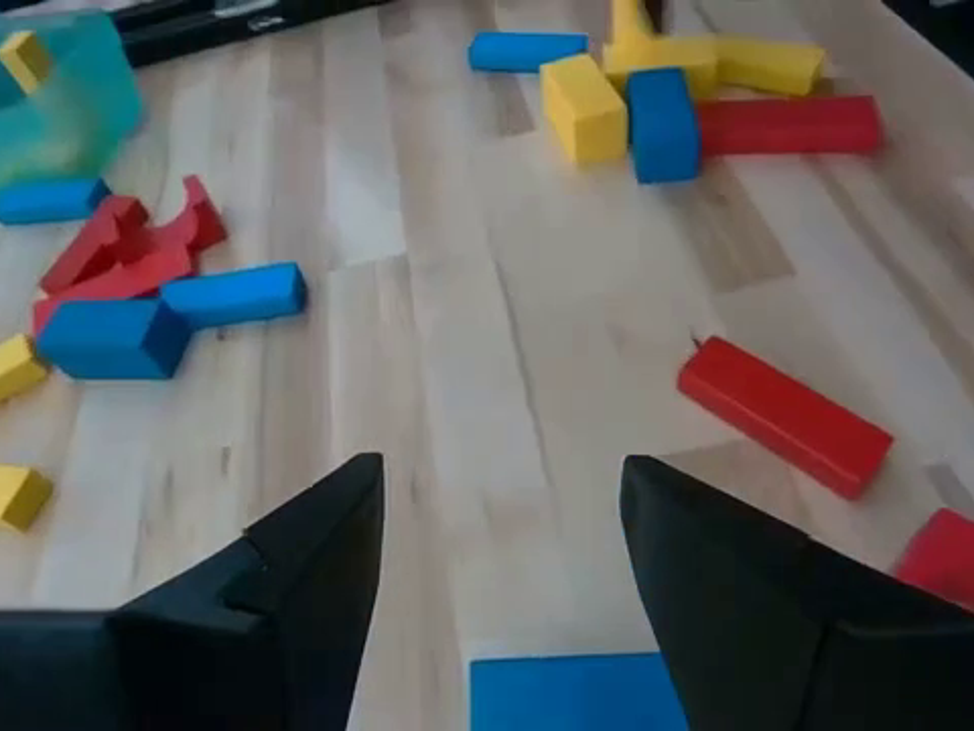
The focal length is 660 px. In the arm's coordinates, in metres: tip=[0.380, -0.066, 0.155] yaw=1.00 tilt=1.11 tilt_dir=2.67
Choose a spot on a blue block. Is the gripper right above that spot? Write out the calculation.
Blue block: pixel (575, 693)
Going straight down, the gripper lands at: (569, 707)
Error right in the image ≈ 0.002 m
Error up in the image ≈ 0.004 m
Image right, in the arm's axes = (cos(yaw), sin(yaw)) = (cos(1.00), sin(1.00)) = (0.540, 0.841)
Image up, in the arm's axes = (-sin(yaw), cos(yaw)) = (-0.841, 0.540)
Move = error right × image right + error up × image up = 0.002 × (0.540, 0.841) + 0.004 × (-0.841, 0.540) = (-0.002, 0.004) m
Goal = tip + move = (0.380, -0.066) + (-0.002, 0.004) = (0.378, -0.062) m
Length of the move = √((-0.002)² + 0.004²) = 0.004 m
Lined up (within 0.02 m)? 0.004 < 0.02, so yes
